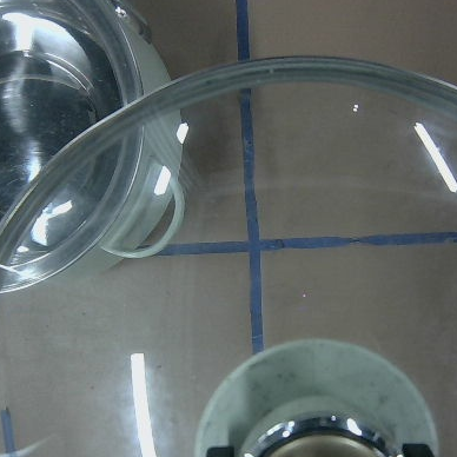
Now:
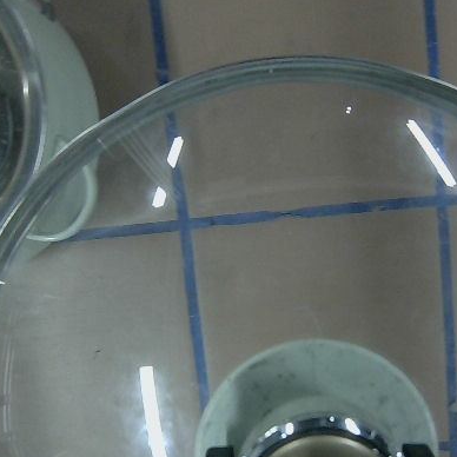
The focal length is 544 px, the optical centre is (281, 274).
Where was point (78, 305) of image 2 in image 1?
[143, 319]
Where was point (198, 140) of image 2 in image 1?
[274, 163]
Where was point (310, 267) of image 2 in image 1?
[377, 296]
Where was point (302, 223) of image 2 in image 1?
[371, 250]
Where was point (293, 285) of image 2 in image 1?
[359, 313]
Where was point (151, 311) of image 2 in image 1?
[214, 329]
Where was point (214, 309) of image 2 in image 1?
[278, 331]
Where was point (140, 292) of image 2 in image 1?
[206, 310]
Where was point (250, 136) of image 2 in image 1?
[326, 161]
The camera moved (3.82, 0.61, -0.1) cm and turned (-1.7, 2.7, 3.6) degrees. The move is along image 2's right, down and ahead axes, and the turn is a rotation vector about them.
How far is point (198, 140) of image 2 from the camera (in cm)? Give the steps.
Match in image 1: (274, 163)
Lens distortion: small
Without the rotation = (274, 163) rotated by (1.7, -2.7, -3.6) degrees = (241, 147)
Parallax in x = 241 - 198 = 43 px
Pixels from centre = 241 - 281 = -40 px
Depth = (focal length × move right - pixels from centre × move ahead) / parallax = (544 × 3.82 - (-40) × (-0.1)) / 43 = (2078.08 - 4) / 43 = 2074.08 / 43 = 48.2 cm
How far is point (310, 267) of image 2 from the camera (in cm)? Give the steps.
Match in image 1: (377, 296)
Lens distortion: small
Without the rotation = (377, 296) rotated by (1.7, -2.7, -3.6) degrees = (351, 275)
Parallax in x = 351 - 310 = 41 px
Pixels from centre = 351 - 281 = 70 px
Depth = (focal length × move right - pixels from centre × move ahead) / parallax = (544 × 3.82 - 70 × (-0.1)) / 41 = (2078.08 - (-7)) / 41 = 2085.08 / 41 = 50.9 cm
